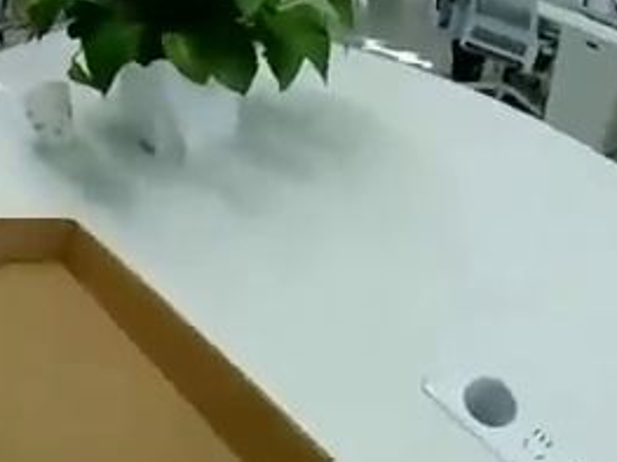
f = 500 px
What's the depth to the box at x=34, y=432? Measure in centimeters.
About 20.1 centimeters

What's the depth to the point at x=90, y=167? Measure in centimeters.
About 56.3 centimeters

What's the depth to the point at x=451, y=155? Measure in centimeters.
About 62.2 centimeters

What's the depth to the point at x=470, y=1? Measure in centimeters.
About 284.1 centimeters

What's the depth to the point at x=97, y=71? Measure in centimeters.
About 40.9 centimeters

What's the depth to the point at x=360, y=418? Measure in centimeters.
About 29.8 centimeters

